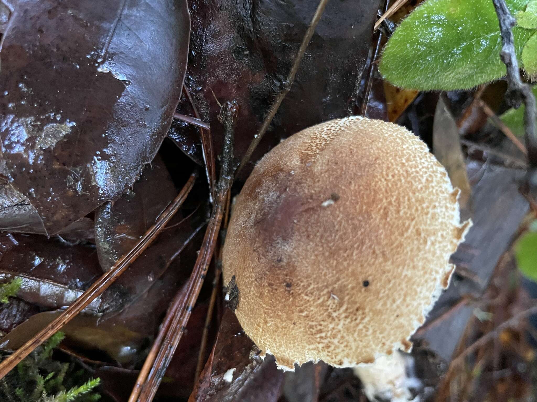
The real width of the mushroom cap located at (341,243) is roughly 5.0 centimeters.
The decaying leaf located at (451,154) is at a depth of 11.4 centimeters.
